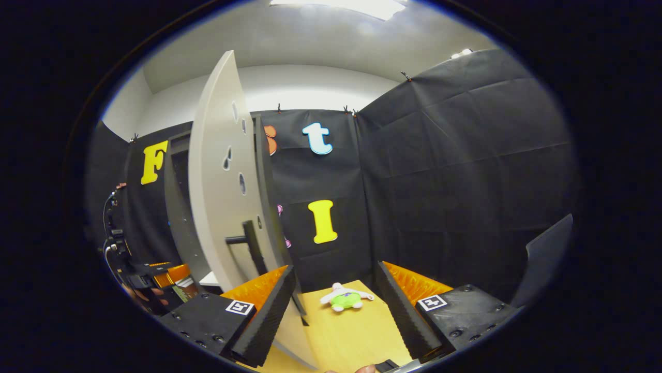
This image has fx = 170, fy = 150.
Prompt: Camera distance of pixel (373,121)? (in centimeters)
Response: 104.4 centimeters.

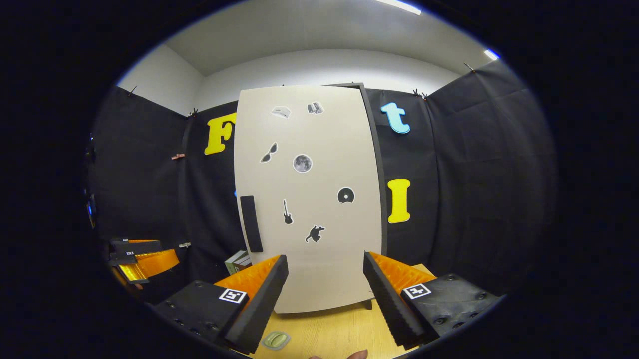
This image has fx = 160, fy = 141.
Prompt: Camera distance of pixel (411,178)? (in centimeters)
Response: 90.5 centimeters.

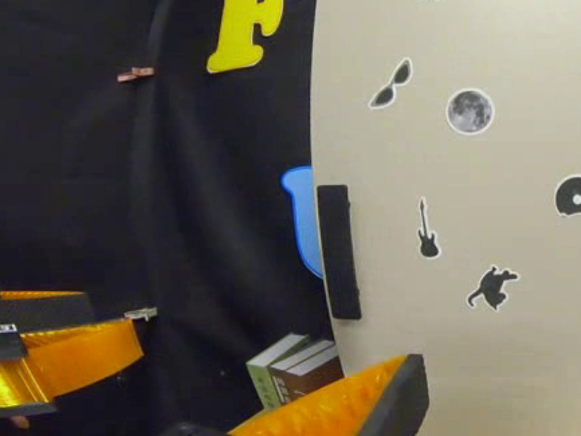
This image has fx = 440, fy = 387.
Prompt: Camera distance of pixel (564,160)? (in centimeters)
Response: 32.8 centimeters.

